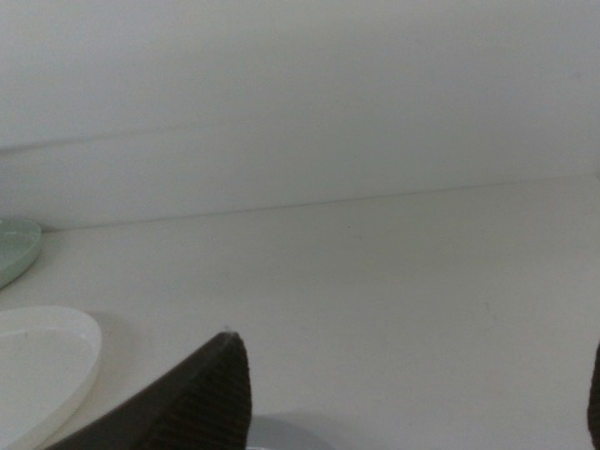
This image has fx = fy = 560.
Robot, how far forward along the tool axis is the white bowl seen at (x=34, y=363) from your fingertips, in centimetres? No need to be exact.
26
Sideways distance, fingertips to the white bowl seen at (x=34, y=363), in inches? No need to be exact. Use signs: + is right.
-11
